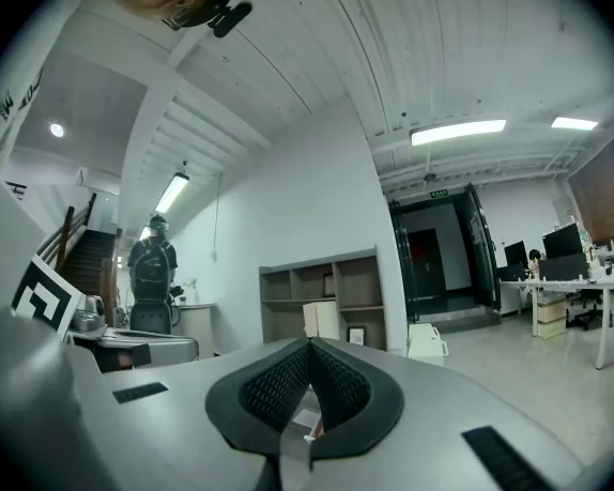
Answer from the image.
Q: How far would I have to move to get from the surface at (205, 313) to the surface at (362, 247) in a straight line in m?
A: 1.46
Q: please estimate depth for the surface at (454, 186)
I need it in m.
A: 2.25
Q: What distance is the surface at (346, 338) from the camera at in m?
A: 0.86
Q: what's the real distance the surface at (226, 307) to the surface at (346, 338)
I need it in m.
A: 1.29
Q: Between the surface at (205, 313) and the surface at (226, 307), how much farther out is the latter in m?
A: 0.25
